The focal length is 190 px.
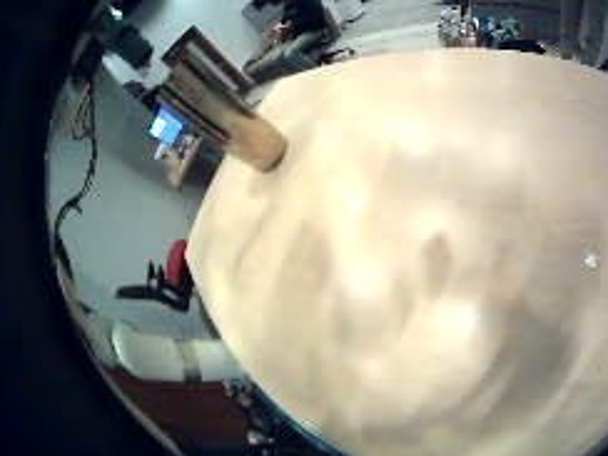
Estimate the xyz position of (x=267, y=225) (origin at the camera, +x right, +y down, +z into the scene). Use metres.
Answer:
(-0.065, -0.003, 0.355)

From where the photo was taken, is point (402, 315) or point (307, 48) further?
point (307, 48)

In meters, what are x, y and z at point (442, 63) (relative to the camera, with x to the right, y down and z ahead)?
(0.223, -0.296, 0.186)

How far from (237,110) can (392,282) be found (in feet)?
1.19

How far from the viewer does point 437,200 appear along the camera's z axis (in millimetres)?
168

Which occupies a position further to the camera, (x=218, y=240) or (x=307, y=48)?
(x=307, y=48)

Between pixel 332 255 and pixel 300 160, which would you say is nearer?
pixel 332 255

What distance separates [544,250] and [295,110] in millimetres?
539

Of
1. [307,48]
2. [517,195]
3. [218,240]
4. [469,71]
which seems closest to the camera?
[517,195]

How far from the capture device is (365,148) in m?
0.25

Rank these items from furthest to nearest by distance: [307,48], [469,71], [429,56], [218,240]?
[307,48], [218,240], [429,56], [469,71]

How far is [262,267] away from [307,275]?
0.332ft

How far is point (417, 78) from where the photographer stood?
215 mm

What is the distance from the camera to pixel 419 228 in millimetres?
177

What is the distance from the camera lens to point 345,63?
14.65 inches

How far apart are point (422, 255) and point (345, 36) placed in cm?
354.1

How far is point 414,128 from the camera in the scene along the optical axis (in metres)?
0.20

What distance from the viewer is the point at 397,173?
8.20 inches

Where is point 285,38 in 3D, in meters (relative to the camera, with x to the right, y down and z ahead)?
(-0.639, -2.904, 2.187)

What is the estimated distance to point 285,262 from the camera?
303 mm

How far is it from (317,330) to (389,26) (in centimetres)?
319.2

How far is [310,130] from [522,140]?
368mm

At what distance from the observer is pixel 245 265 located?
1.230 feet
